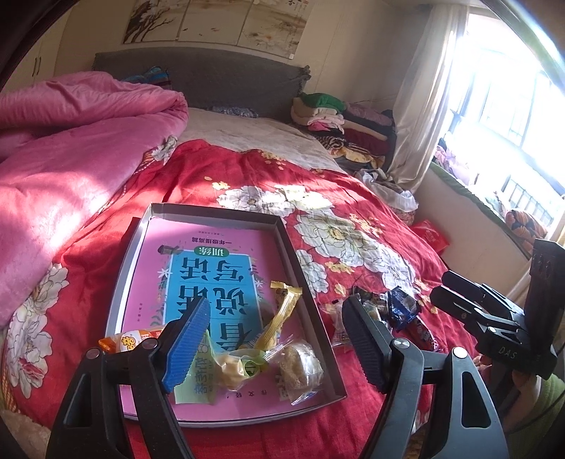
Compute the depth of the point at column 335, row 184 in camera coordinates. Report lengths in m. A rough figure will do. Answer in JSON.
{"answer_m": 0.70}
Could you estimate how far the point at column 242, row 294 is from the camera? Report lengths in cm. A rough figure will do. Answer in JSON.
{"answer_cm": 26}
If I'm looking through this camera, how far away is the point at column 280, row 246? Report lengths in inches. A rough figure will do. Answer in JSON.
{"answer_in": 14}
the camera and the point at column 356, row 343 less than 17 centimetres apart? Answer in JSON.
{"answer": true}
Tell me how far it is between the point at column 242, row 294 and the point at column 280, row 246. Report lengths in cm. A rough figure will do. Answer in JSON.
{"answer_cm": 11}
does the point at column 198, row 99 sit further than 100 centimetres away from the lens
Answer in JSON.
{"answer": true}
